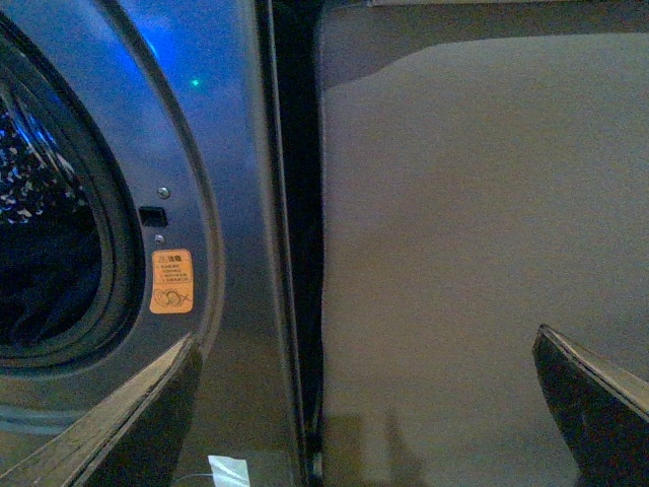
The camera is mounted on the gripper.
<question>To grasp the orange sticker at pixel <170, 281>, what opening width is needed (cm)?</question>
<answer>3.1 centimeters</answer>
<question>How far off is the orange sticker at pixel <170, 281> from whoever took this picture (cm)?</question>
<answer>28.5 centimeters</answer>
